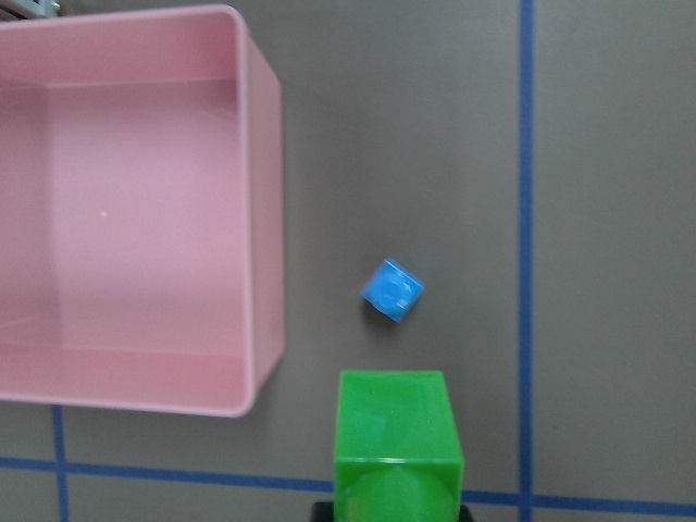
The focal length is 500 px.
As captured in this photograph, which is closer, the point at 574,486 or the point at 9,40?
the point at 9,40

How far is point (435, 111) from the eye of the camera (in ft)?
1.228

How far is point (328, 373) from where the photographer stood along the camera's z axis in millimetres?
397

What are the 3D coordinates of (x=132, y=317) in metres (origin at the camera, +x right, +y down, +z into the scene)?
(-0.182, 0.048, 0.421)

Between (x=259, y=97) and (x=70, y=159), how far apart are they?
0.618 feet

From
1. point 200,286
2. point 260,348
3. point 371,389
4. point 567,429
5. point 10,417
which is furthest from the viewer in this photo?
point 10,417

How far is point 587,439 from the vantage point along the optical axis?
36.8 centimetres

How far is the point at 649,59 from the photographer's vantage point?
0.350 m

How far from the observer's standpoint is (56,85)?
0.421 meters

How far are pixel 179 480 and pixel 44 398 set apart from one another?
0.147 meters

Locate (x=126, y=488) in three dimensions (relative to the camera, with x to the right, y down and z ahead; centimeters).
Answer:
(-19.0, 19.6, 42.9)

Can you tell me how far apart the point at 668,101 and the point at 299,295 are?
0.300 metres

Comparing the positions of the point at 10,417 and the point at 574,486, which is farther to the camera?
the point at 10,417

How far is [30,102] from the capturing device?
42.7 centimetres

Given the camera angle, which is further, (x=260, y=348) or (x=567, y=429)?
(x=567, y=429)

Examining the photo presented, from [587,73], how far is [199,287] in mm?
334

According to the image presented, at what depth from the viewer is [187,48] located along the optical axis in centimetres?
34.8

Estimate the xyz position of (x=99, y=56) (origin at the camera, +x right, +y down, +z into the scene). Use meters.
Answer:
(-0.180, -0.147, 0.362)

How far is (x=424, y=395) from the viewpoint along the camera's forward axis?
170mm

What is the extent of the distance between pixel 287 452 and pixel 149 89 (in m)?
0.315

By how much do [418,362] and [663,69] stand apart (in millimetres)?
272

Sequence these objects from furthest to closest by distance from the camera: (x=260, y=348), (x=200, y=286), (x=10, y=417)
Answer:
(x=10, y=417)
(x=200, y=286)
(x=260, y=348)

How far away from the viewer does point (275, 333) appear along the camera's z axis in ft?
1.222
